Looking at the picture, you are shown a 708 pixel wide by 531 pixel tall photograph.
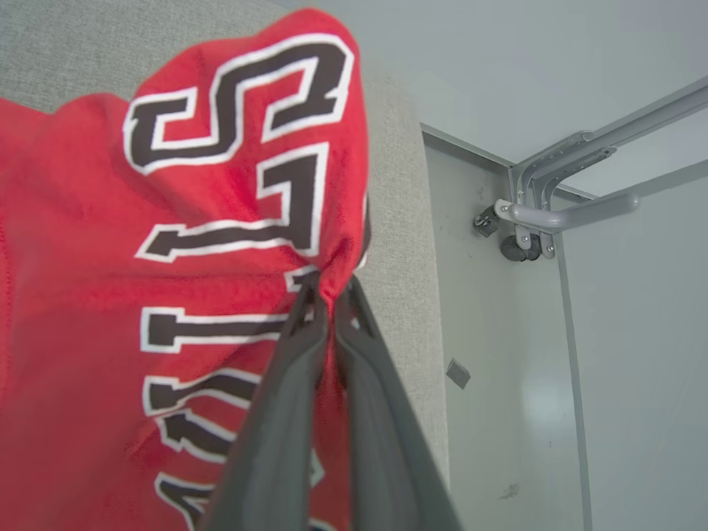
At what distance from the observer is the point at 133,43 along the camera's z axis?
19.1 centimetres

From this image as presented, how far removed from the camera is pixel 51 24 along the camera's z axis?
0.170m

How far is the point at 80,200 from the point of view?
14.3cm

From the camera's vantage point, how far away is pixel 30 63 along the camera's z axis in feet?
0.526

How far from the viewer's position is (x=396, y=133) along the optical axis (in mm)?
288

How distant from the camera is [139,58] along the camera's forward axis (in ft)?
0.625

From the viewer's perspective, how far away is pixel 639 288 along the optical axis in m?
0.573
